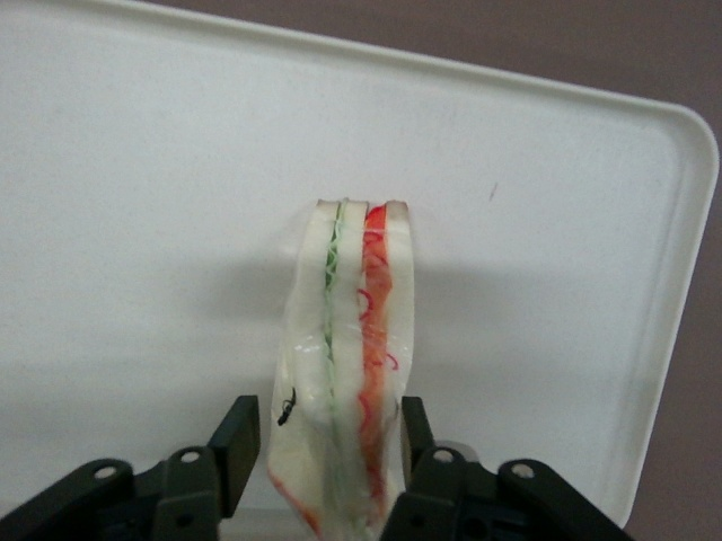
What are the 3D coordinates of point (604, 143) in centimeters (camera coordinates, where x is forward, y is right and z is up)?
(23.1, 12.8, 7.1)

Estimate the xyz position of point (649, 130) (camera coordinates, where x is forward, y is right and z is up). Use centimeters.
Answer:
(23.3, 15.3, 7.8)

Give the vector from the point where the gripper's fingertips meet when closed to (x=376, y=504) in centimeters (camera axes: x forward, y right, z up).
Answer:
(0.4, 1.7, -3.5)

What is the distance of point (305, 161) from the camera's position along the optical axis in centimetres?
21.4

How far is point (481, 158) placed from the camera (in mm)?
225

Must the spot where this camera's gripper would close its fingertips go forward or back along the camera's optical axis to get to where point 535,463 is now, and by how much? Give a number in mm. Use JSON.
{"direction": "back", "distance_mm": 56}

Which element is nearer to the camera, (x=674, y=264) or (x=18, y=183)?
(x=18, y=183)

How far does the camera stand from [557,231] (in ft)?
0.776

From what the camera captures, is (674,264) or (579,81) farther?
(674,264)

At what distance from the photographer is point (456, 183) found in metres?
0.225

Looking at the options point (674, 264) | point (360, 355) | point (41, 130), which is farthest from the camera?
point (674, 264)

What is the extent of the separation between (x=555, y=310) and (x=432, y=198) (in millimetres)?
95

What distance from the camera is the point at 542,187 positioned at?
0.231 metres

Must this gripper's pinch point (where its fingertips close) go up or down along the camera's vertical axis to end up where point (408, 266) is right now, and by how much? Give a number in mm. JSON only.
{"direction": "up", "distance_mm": 57}

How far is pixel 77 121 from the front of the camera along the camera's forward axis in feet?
0.645

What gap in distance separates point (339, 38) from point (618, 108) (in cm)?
14.9

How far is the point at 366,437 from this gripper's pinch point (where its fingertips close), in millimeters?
15

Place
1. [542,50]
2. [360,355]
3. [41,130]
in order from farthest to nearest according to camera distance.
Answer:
[542,50] → [41,130] → [360,355]

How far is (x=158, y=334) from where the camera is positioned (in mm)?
218

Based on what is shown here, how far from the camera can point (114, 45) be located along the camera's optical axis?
19.4cm

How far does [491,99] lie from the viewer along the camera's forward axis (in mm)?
220

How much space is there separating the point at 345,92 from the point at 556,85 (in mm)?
106

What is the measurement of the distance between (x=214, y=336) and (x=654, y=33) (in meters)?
0.275

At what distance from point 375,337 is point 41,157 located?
6.76 inches

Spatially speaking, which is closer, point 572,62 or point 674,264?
point 572,62

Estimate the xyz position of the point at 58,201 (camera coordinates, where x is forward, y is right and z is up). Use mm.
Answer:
(201, -142, 35)

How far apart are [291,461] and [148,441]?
9.8 centimetres
